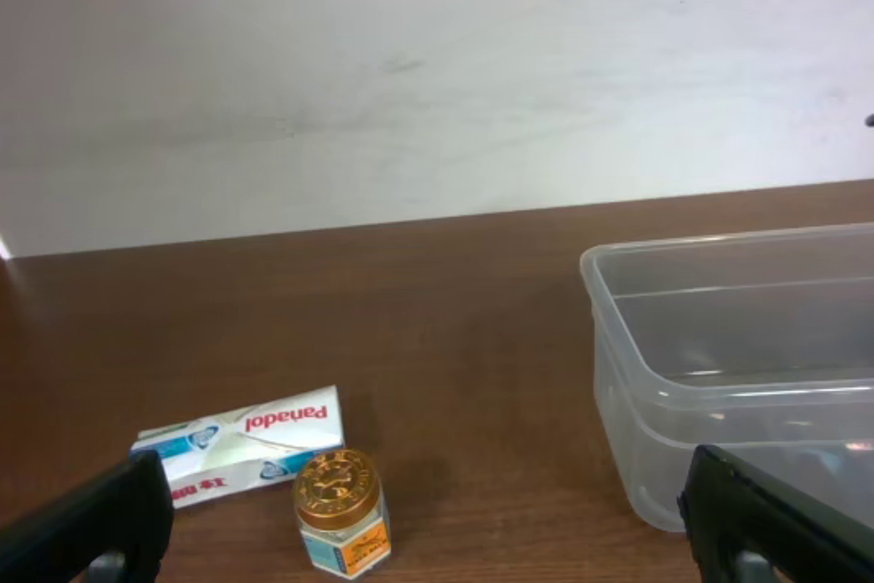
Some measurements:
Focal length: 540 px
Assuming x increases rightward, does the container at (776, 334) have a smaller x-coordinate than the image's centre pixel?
no

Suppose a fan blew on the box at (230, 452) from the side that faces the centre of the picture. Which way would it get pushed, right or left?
left

